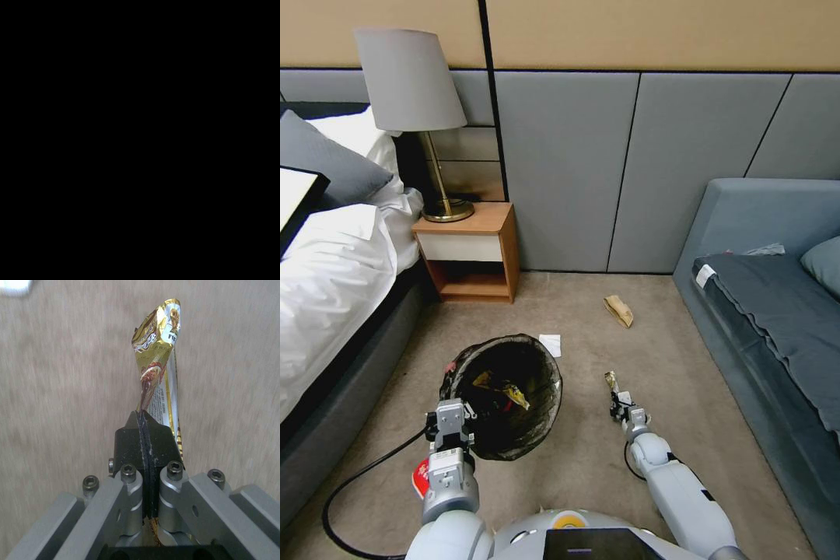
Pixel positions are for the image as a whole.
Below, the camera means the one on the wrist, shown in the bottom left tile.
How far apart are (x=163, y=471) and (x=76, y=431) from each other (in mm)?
107

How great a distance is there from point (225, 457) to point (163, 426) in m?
0.096

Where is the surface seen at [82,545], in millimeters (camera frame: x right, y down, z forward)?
(-19, 31, 59)

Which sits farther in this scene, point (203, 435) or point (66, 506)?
point (203, 435)

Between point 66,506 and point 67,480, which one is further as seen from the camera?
point 67,480

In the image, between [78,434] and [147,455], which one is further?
[78,434]

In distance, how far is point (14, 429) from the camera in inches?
6.50

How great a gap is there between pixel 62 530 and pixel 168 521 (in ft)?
0.172

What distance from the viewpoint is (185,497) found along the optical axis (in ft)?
0.279

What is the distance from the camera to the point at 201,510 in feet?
0.252

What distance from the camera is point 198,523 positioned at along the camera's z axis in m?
0.080

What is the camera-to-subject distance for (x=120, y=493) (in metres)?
0.079

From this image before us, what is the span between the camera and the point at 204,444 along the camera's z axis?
191 mm

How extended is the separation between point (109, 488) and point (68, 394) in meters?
0.132

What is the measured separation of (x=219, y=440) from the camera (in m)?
0.194

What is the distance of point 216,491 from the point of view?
77mm

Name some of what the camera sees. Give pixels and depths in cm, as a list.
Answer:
- twisted wrapper (158, 353): 13.3 cm

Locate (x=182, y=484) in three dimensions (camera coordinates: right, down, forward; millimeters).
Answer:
(19, 22, 86)
